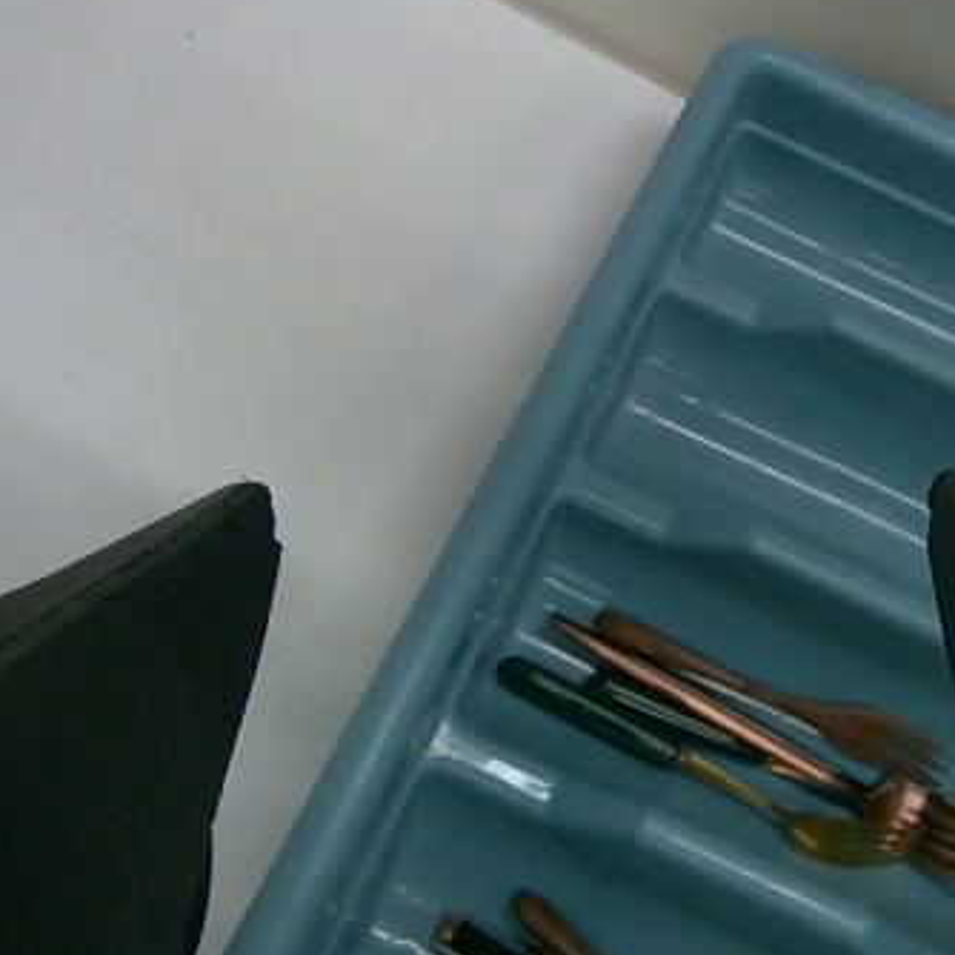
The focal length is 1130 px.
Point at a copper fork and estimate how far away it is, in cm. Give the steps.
Location: (859, 733)
Edge pixels: (596, 625), (939, 762)
Apparent size = √((939 − 596)² + (762 − 625)²) = 369 px
True size ≈ 15.7 cm
Distance = focal length × true size / apparent size = 1130 × 15.7 / 369 = 48.1 cm
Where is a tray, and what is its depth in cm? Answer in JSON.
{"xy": [884, 364], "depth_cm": 52.1}
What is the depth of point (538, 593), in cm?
48.6
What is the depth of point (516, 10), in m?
0.679
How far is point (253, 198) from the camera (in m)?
0.574
